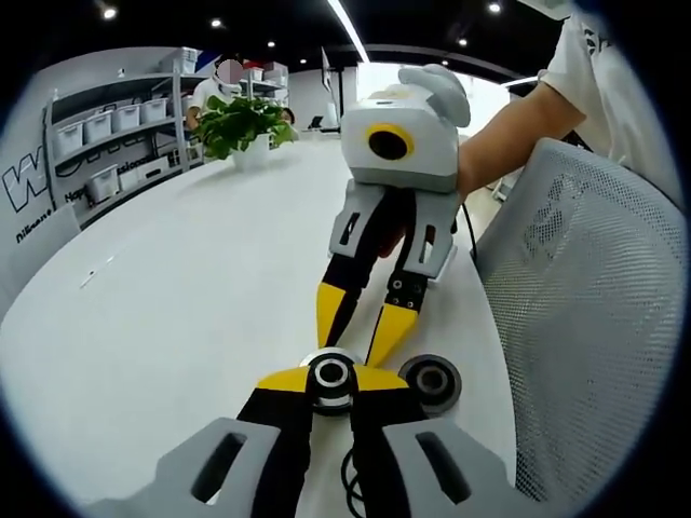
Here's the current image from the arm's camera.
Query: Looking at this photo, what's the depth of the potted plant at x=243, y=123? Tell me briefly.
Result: 58.1 centimeters or so.
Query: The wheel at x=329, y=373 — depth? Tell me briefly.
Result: Roughly 12.2 centimeters.
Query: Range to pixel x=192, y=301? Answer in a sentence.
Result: I'd say 19.6 centimeters.
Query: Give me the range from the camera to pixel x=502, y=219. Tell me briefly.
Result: Somewhere near 22.6 centimeters.
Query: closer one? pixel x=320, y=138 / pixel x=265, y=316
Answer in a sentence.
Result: It looks like pixel x=265, y=316 is nearer.
